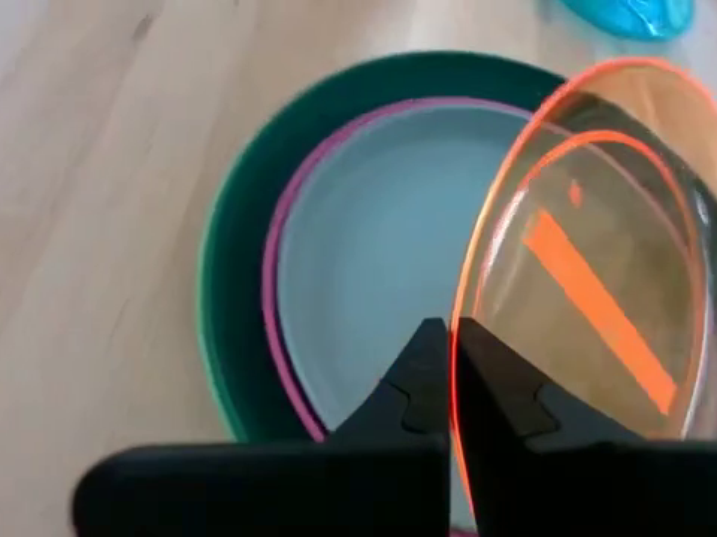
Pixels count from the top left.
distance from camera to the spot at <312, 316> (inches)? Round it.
7 inches
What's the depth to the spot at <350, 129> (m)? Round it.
0.21 metres
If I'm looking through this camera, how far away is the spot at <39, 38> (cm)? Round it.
24 centimetres
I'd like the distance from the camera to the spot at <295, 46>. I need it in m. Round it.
0.28 metres
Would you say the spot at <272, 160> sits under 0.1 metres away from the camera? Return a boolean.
False
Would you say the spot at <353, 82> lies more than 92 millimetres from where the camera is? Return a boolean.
True
